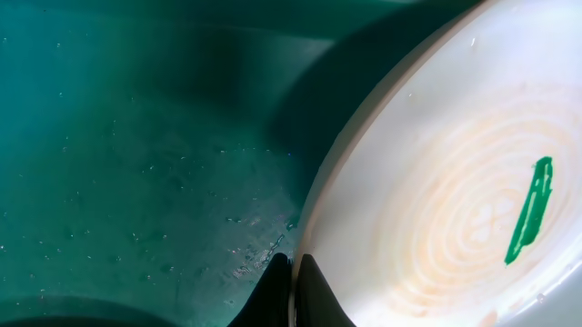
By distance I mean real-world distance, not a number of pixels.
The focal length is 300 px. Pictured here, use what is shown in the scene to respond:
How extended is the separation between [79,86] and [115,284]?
0.312 feet

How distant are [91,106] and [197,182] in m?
0.050

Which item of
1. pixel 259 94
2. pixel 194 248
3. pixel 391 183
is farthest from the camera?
pixel 194 248

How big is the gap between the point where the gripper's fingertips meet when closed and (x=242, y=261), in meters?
0.058

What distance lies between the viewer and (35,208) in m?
0.127

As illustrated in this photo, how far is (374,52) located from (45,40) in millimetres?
121

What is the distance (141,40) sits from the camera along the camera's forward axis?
107 millimetres

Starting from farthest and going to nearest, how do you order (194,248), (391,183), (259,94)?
(194,248) > (259,94) > (391,183)

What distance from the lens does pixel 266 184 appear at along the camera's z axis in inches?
5.20

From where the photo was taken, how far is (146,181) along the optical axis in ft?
0.416

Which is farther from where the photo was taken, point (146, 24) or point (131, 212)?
point (131, 212)

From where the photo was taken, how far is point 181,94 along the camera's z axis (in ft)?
0.379

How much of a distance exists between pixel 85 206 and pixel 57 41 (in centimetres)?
6.7

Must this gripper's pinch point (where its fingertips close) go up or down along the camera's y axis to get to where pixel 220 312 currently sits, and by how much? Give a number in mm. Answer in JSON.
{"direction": "down", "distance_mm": 45}

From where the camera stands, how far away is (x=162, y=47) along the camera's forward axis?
0.109m

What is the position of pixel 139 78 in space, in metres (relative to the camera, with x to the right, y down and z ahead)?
(-0.059, -0.033, 0.112)

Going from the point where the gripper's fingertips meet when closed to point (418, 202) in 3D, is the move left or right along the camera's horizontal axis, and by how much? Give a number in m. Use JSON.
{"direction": "right", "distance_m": 0.043}

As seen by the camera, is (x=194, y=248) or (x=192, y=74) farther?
(x=194, y=248)

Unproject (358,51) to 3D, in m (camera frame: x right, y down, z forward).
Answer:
(0.026, -0.044, 0.115)

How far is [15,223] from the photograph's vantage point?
0.129 metres

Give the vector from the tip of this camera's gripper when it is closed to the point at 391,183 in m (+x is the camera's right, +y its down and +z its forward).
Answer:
(0.033, -0.028, 0.000)

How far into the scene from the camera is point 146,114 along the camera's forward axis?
0.117 m

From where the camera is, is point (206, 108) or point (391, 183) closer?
point (391, 183)

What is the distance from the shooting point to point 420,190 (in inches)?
3.85

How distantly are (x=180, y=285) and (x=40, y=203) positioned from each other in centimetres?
7.2

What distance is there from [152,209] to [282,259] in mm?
75

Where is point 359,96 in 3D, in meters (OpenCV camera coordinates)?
(0.027, -0.028, 0.121)
